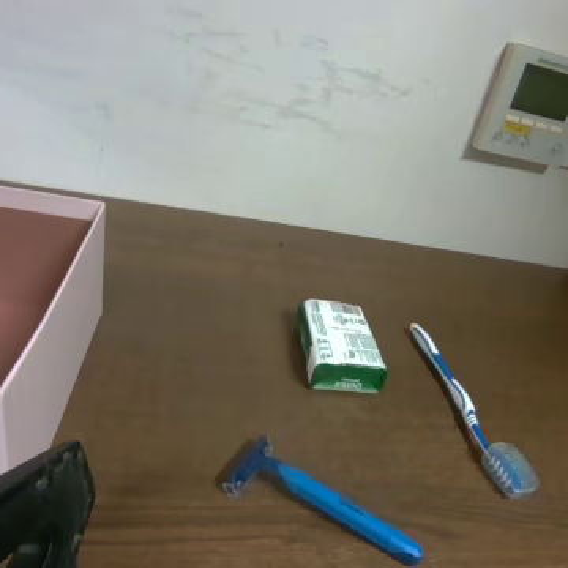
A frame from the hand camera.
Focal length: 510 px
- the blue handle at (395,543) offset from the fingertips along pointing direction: 121 millimetres
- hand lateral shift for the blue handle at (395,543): right 31 millimetres
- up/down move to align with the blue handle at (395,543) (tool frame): down 172 millimetres
